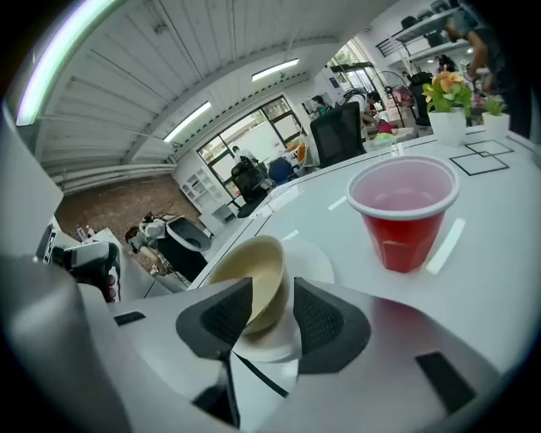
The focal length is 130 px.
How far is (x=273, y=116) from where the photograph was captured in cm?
361.8

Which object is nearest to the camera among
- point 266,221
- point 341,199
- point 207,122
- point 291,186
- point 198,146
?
point 341,199

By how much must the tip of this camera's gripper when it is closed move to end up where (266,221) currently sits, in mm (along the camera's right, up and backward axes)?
(-4, 42, -222)

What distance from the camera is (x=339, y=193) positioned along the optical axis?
9.18 inches

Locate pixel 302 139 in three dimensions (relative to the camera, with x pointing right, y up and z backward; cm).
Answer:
(110.5, 272.4, -406.0)

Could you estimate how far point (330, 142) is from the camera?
820 millimetres

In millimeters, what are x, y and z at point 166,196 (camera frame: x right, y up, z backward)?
(-2849, 552, -2886)

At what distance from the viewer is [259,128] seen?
3.661 meters

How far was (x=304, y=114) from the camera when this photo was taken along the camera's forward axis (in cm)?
336.3

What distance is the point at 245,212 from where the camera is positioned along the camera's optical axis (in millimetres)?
1962

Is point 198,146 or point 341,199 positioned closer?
point 341,199

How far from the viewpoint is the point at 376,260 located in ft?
0.334

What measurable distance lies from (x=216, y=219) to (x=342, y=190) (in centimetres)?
405.5

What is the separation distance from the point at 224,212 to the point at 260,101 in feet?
12.803

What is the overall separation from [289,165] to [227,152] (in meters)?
2.867

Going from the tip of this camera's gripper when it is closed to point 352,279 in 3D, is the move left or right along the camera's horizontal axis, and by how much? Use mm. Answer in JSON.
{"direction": "right", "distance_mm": 86}

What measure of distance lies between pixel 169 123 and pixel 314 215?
3.532 meters

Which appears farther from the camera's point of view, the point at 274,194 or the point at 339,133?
the point at 339,133

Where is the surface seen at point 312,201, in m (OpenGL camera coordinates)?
(0.090, 0.033, -0.270)

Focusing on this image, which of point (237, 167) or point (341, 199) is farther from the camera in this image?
point (237, 167)

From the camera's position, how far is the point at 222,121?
3251 millimetres

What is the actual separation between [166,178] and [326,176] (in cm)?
456.2

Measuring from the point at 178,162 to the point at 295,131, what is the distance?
4069 millimetres

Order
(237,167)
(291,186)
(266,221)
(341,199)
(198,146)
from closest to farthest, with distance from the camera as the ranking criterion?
(341,199)
(266,221)
(291,186)
(237,167)
(198,146)

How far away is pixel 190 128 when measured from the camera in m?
2.763

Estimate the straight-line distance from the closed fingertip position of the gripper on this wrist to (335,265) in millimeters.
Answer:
82
